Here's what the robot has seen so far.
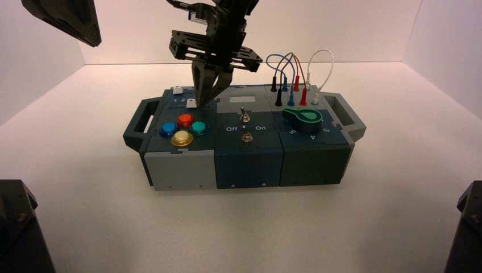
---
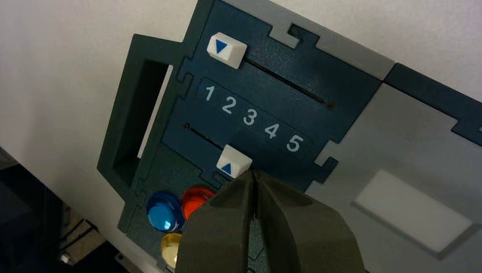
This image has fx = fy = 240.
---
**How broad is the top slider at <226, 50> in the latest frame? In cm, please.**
~1.9 cm

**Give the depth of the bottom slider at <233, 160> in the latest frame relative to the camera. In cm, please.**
~14.6 cm

